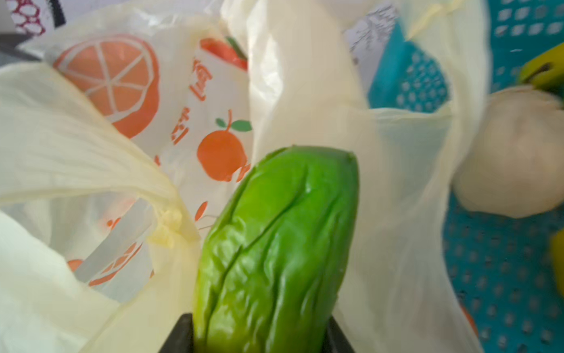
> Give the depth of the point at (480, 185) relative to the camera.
0.184 metres.
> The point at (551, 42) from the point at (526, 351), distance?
0.217 metres.
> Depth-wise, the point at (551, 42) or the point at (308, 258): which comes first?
The point at (308, 258).
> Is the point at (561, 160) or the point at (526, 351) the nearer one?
The point at (561, 160).
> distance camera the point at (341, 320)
0.146 metres.
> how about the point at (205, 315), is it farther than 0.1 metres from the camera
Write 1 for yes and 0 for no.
0
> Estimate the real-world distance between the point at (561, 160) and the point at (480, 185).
0.037 metres.
